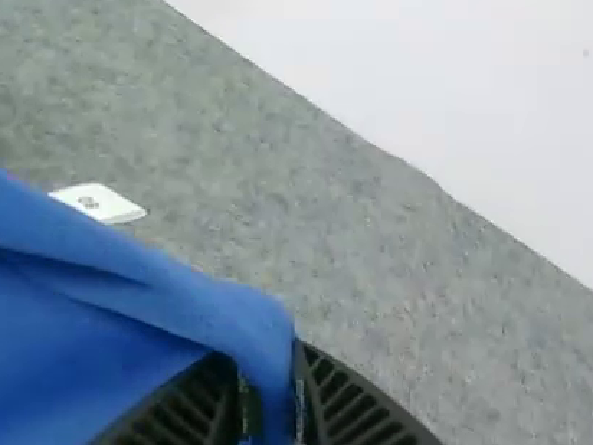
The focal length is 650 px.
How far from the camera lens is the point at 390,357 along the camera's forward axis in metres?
0.341

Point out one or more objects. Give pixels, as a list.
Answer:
- small white label (98, 205)

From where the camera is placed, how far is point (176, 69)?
396mm

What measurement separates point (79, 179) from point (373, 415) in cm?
24.9

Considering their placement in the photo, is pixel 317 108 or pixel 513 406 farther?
pixel 317 108

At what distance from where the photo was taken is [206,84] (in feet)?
1.316

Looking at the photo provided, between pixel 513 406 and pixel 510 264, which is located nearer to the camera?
pixel 513 406

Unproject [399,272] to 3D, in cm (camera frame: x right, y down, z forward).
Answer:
(6.1, 3.0, 38.1)

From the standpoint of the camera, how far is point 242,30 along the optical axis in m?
0.430

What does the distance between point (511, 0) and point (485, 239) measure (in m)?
0.152

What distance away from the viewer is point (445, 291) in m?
0.389

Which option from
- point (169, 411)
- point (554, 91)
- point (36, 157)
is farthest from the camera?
point (554, 91)

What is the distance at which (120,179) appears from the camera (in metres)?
0.330

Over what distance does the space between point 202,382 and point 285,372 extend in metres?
0.018

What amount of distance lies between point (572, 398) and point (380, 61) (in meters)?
0.239

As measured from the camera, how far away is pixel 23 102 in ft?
1.089

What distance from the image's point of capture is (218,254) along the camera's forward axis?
1.083 ft

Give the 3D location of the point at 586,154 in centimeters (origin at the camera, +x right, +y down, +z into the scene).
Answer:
(18.5, -4.3, 41.1)
